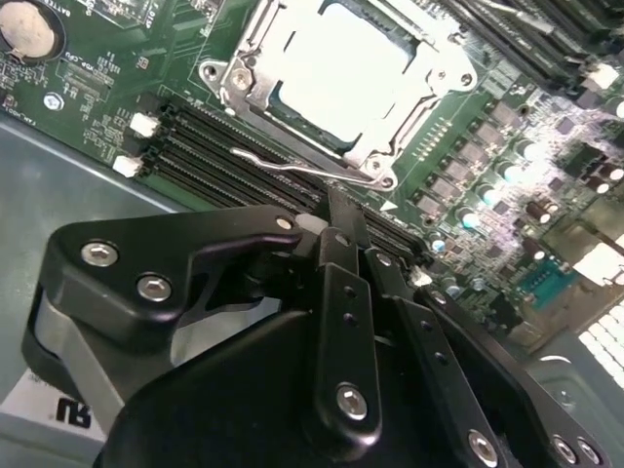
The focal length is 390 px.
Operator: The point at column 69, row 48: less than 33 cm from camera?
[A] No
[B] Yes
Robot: B
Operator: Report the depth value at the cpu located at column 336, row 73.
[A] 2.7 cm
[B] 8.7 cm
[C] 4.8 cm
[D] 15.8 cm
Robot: D
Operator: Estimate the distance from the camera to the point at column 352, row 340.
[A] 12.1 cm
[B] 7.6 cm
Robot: B
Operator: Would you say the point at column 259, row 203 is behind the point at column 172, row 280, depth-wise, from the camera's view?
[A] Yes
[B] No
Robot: A
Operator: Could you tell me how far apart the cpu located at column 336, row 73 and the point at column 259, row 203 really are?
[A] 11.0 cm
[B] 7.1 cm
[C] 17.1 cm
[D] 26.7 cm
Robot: B
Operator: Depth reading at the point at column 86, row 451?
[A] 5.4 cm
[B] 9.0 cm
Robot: B
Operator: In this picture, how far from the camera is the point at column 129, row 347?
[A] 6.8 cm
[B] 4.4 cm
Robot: A
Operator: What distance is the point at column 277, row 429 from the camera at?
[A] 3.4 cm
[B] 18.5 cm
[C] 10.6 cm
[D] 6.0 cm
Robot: D
